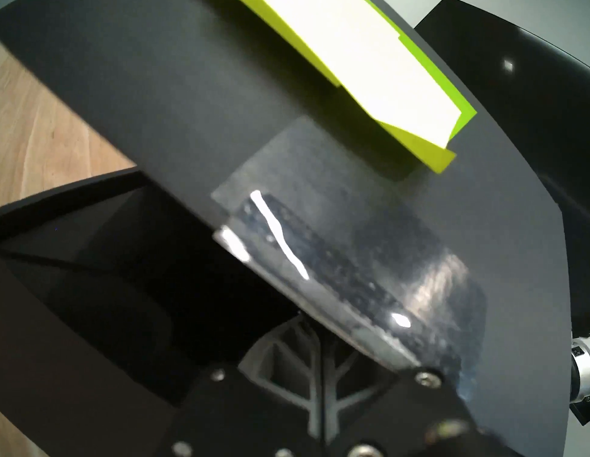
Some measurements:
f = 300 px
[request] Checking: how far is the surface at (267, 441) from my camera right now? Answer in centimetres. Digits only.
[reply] 5.6
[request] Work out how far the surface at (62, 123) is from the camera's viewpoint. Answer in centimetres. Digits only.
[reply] 43.0
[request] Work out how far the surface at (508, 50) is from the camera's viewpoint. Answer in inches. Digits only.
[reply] 39.7
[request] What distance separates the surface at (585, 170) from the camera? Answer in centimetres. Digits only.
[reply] 77.9
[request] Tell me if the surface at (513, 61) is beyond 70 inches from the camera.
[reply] no
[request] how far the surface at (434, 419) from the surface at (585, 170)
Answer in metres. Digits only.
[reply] 1.206
